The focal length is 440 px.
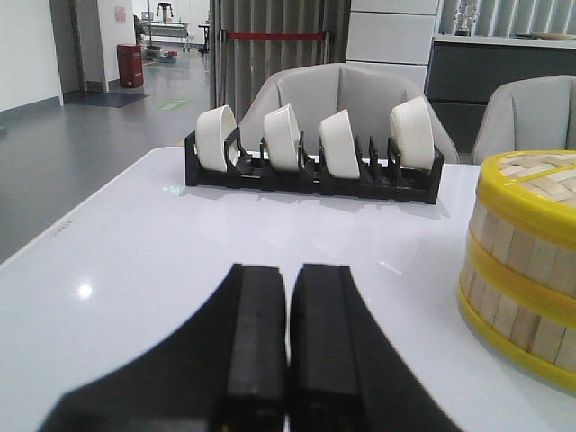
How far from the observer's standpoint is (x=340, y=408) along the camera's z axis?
0.237 feet

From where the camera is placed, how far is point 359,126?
102.6 centimetres

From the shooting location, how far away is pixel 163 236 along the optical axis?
1.823 ft

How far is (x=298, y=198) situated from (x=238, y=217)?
11.8 cm

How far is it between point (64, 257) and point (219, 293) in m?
0.462

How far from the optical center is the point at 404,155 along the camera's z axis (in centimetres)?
69.5

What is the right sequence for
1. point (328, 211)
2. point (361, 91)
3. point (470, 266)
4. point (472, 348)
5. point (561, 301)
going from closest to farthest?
point (561, 301) → point (472, 348) → point (470, 266) → point (328, 211) → point (361, 91)

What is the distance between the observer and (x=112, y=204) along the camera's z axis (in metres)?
0.639

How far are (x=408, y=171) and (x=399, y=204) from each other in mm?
63

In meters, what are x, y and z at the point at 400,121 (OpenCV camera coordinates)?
(0.171, -0.114, 0.681)

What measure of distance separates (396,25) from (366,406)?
10.725ft

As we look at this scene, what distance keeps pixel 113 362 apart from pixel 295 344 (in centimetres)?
31.4

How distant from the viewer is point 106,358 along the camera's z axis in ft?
1.162

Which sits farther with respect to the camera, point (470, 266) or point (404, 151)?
point (404, 151)

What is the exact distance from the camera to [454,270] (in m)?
0.511

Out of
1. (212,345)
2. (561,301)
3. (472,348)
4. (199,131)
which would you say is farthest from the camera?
(199,131)

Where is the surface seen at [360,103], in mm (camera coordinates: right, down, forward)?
(166, -213, 1024)

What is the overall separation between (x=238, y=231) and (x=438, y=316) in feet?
0.873

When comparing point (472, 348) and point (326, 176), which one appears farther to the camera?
point (326, 176)

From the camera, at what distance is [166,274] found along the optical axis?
1.556 ft

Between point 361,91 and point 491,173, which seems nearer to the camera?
point 491,173

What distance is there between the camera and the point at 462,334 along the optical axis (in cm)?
40.4

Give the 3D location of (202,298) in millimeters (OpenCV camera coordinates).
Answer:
(-85, 101, 436)
